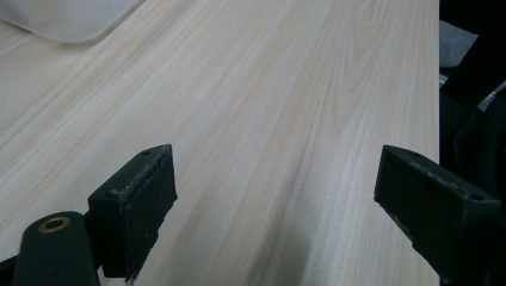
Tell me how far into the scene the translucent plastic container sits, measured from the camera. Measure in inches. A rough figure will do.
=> 5 inches
